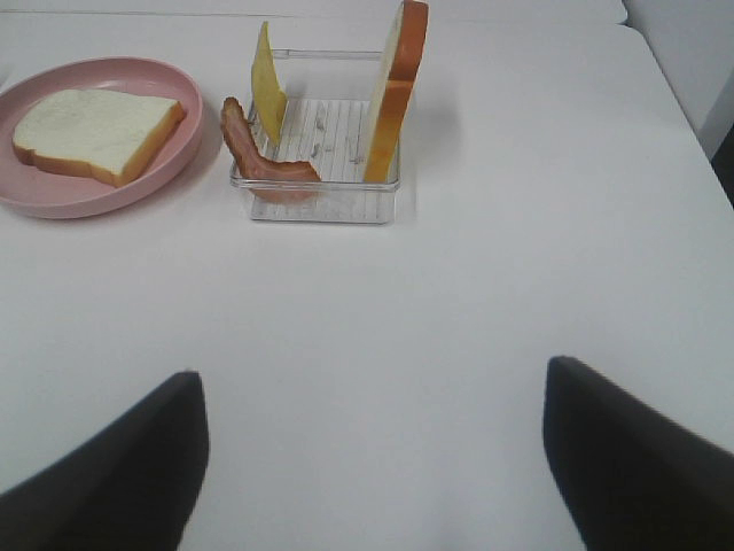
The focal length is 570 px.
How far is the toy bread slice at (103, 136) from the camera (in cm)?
51.1
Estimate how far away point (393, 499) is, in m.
0.330
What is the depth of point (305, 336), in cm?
40.1
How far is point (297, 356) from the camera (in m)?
0.391
